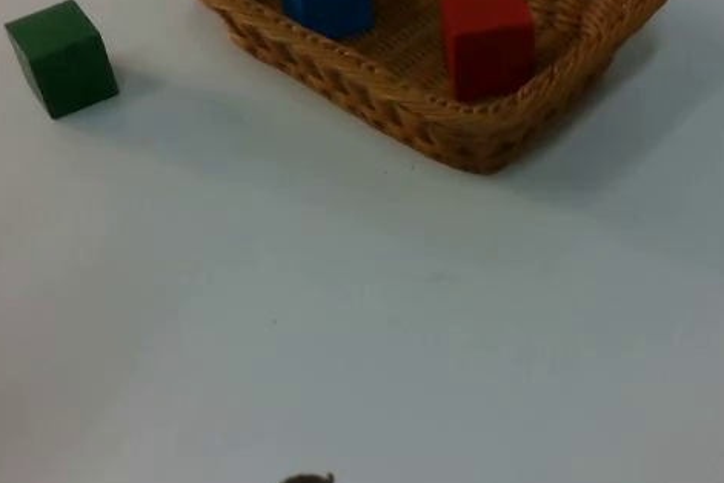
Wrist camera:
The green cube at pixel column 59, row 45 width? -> 0.052 m
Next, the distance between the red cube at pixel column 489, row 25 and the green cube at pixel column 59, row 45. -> 0.269 m
